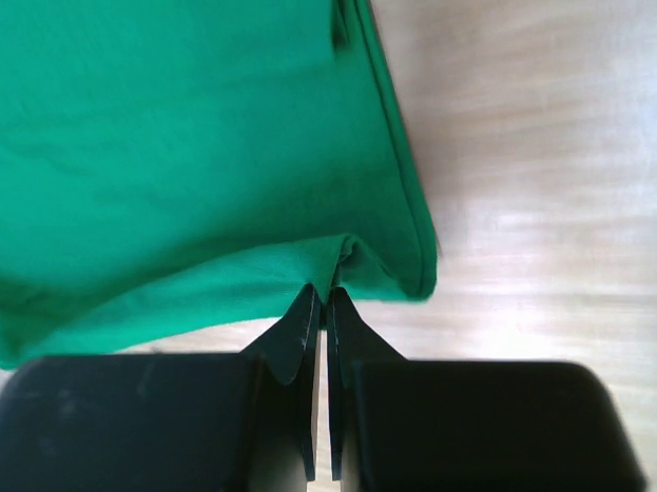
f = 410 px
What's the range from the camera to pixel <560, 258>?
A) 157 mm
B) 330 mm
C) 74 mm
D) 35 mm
A
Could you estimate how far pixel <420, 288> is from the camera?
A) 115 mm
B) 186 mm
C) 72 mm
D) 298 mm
B
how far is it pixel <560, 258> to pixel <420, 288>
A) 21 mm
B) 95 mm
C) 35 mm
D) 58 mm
D
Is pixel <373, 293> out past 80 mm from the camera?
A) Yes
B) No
A
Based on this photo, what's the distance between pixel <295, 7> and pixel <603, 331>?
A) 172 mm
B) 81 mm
A
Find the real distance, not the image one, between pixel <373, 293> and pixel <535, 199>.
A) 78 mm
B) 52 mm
A
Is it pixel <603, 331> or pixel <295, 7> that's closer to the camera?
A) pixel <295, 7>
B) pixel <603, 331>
A
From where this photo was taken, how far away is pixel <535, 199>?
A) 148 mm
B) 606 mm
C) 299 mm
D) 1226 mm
A
